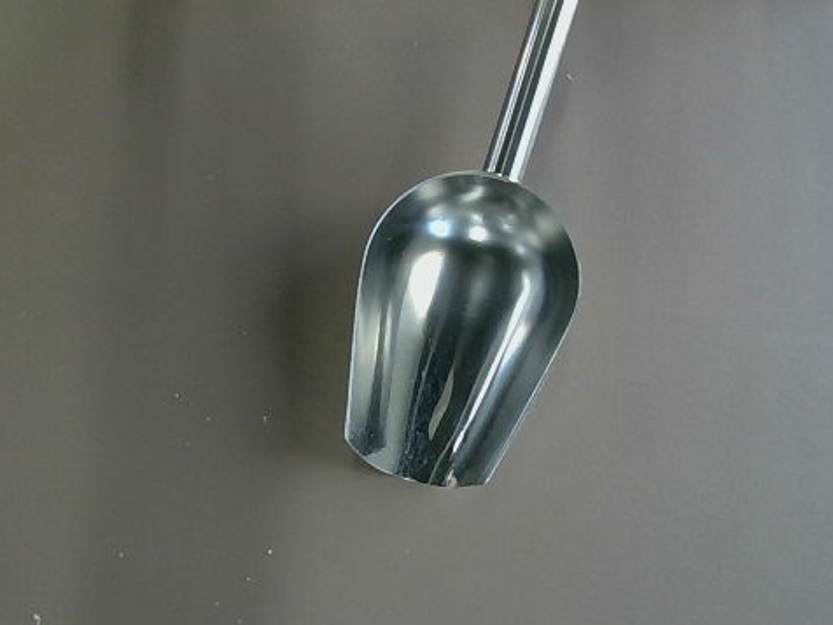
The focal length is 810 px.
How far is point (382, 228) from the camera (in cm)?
35.3
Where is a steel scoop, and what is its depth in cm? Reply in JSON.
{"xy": [466, 296], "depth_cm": 37.4}
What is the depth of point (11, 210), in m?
0.389
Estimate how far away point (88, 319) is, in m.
0.388
